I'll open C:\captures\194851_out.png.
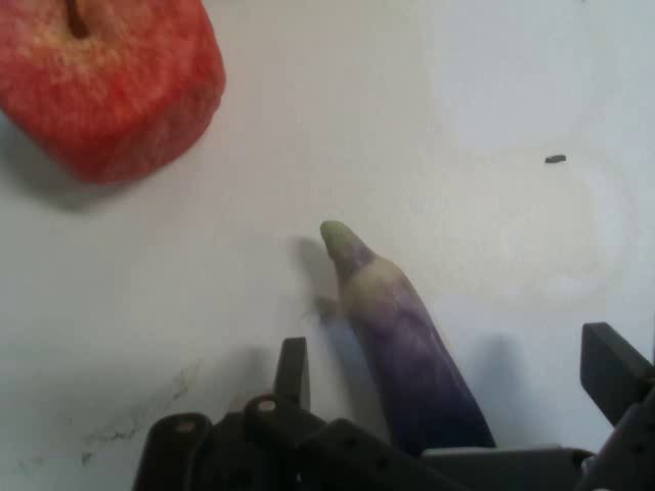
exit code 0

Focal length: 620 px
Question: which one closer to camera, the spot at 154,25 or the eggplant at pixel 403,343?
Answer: the spot at 154,25

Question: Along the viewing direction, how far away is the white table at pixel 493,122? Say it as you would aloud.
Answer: twenty-four centimetres

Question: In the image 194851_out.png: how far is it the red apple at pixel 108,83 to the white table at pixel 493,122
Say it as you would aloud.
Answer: fourteen centimetres

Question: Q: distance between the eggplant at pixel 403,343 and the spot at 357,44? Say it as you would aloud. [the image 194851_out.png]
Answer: twelve centimetres

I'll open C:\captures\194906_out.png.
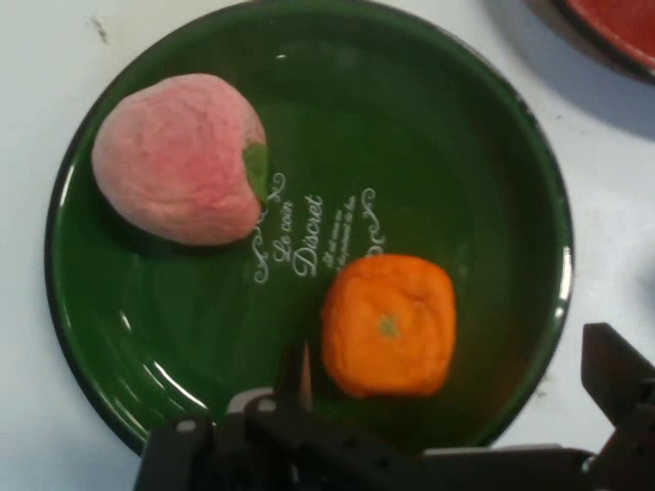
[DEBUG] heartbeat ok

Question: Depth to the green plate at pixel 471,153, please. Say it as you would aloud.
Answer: twenty-nine centimetres

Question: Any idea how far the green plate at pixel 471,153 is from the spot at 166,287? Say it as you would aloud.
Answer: fifteen centimetres

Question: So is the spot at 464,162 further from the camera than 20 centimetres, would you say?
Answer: yep

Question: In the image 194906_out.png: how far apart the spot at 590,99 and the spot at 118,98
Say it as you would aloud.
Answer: twenty-two centimetres

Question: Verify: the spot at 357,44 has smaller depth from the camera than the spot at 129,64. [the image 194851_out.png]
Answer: nope

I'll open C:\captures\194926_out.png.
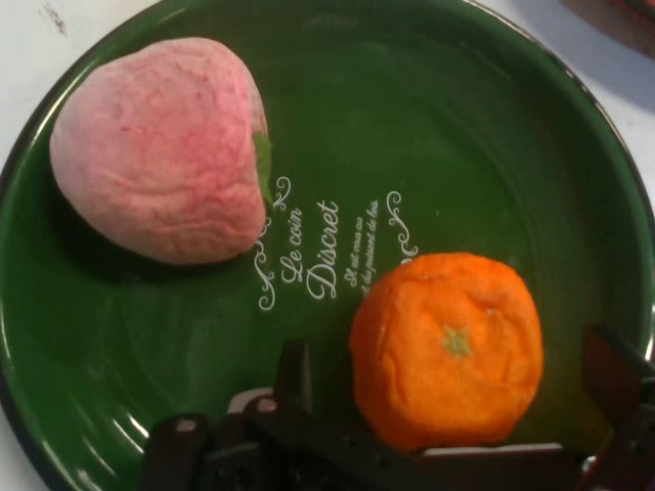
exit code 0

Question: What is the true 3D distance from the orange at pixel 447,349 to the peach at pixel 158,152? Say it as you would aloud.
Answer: ten centimetres

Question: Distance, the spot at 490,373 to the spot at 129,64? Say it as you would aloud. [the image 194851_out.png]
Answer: sixteen centimetres

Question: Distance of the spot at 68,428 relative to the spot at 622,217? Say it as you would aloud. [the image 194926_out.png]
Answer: twenty centimetres

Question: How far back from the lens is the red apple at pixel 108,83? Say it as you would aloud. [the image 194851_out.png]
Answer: seventeen centimetres

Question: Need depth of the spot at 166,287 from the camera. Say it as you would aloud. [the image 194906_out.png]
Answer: twenty-nine centimetres

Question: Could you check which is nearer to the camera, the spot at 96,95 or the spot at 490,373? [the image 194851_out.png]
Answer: the spot at 96,95

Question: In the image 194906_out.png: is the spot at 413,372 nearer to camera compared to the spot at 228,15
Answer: yep

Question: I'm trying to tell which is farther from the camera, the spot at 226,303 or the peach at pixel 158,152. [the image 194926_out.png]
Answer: the spot at 226,303

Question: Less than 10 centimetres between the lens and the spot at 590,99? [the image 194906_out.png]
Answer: nope

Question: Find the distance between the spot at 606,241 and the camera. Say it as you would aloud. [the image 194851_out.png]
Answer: twenty-four centimetres

